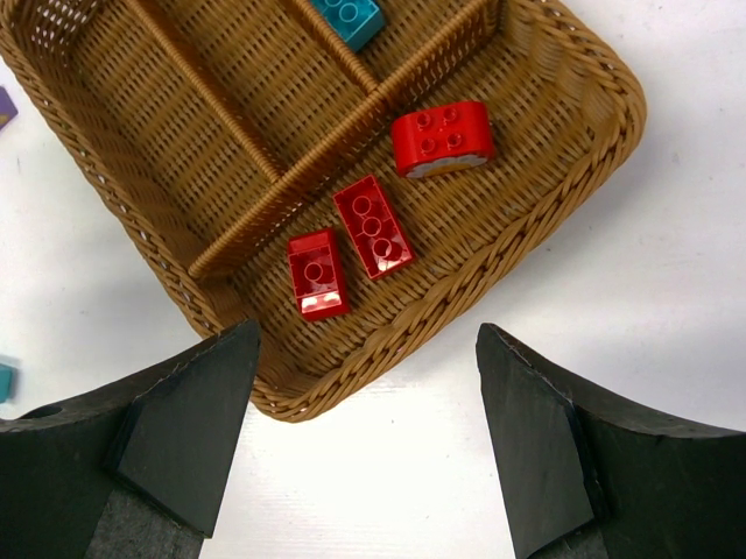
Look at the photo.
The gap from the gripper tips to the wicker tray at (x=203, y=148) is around 28 cm.
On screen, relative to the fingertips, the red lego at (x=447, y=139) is higher.
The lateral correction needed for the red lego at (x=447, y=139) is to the right.
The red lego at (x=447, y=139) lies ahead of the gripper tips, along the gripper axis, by 16 cm.
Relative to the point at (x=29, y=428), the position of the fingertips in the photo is higher.
